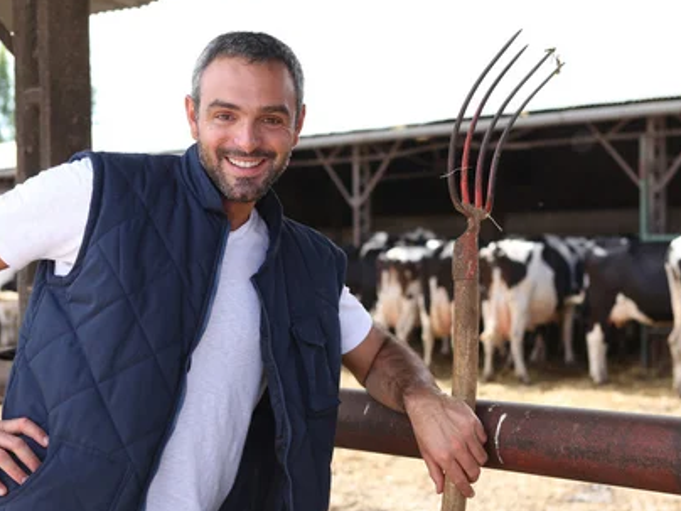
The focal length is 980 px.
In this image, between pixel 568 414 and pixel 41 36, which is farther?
pixel 41 36

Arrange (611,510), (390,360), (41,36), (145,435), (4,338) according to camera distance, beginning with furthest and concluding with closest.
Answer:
(4,338) > (611,510) > (41,36) > (390,360) > (145,435)

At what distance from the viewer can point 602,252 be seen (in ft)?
37.9

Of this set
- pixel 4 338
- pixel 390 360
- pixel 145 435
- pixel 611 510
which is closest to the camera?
pixel 145 435

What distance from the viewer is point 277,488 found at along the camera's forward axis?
1.84 m

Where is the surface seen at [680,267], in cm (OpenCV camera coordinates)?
(364, 13, 1049)

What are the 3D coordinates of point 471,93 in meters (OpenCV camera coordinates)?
(0.21, -0.26, 1.56)

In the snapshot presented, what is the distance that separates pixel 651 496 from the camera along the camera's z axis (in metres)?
5.92

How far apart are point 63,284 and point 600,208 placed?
2070cm

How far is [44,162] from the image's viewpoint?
3.72 m

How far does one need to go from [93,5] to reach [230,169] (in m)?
3.52

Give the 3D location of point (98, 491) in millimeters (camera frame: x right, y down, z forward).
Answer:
(-390, 381, 1573)

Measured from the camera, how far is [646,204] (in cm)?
1245

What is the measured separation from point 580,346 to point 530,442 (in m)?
13.1

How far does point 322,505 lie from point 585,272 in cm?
1042

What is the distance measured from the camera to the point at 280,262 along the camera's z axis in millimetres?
1855

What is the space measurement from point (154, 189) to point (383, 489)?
4.85 m

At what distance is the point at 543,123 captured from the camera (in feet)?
41.9

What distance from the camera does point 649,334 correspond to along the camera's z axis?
484 inches

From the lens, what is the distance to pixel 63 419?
5.24ft

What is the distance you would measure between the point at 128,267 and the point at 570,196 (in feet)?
68.4

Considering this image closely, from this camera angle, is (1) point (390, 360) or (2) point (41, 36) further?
(2) point (41, 36)

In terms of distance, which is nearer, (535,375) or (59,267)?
(59,267)
